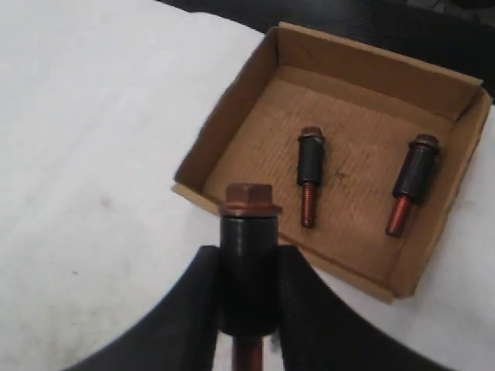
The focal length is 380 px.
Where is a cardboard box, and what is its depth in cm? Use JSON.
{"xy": [363, 73], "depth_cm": 28.9}
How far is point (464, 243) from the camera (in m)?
0.25
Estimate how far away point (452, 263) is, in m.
0.24
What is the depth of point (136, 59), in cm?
35.7
